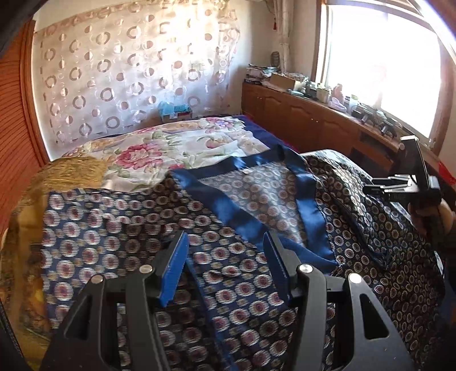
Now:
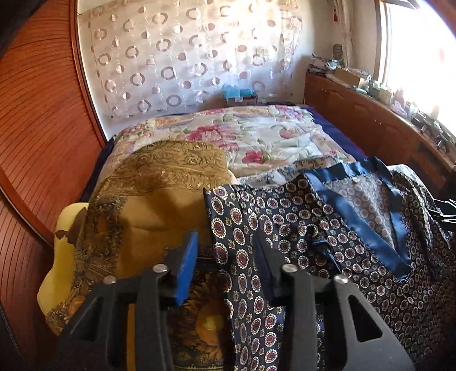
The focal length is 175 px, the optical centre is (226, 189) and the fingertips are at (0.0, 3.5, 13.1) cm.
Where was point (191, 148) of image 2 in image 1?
[74, 162]
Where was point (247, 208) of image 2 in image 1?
[94, 208]
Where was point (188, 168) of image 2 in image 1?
[62, 179]
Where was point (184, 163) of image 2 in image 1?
[62, 176]
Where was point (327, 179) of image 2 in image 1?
[208, 175]
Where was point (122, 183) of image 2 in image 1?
[27, 197]
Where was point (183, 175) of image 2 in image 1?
[56, 185]
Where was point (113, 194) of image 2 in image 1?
[18, 206]
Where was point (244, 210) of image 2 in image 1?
[89, 210]
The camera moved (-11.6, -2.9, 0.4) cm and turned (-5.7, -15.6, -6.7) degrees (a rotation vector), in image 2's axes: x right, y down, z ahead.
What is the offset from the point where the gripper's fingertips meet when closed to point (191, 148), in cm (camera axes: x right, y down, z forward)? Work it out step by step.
Same point in image 1: (74, 162)
Lens distortion: too large to triangulate
Estimated depth: about 23.7 cm
Right of the camera: about -4.9 cm
Down from the camera: about -5.8 cm
From the fingertips = (right, down, depth) - fingertips = (-4.9, -5.8, 23.7) - (0.0, 3.5, 13.1) = (-4.9, -9.3, 10.6) cm
Would the fingertips close on that exact spot? no
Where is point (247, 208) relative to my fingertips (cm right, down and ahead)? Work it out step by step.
Same point in image 1: (94, 208)
Lens distortion: too large to triangulate
Estimated depth: about 16.5 cm
Right of the camera = (x - centre x) * depth / focal length = (247 - 226) * 16.5 / 175 = 2.0 cm
Down from the camera = (y - centre y) * depth / focal length = (208 - 189) * 16.5 / 175 = 1.8 cm
From the fingertips = (right, down, depth) - fingertips = (2.0, 1.8, 16.5) - (0.0, 3.5, 13.1) = (2.0, -1.7, 3.4) cm
Would the fingertips close on that exact spot? no
